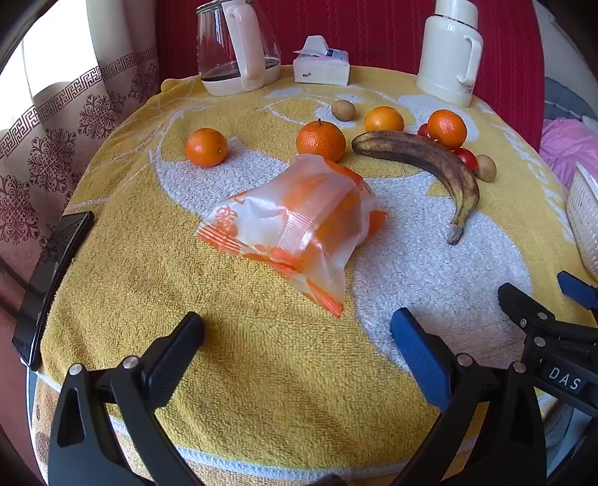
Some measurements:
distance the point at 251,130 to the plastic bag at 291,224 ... 7.1 in
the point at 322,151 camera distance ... 6.4 in
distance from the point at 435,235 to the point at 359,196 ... 2.9 in
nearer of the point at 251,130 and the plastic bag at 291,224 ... the plastic bag at 291,224
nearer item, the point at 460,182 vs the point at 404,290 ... the point at 404,290
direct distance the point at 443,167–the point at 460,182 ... 0.8 in
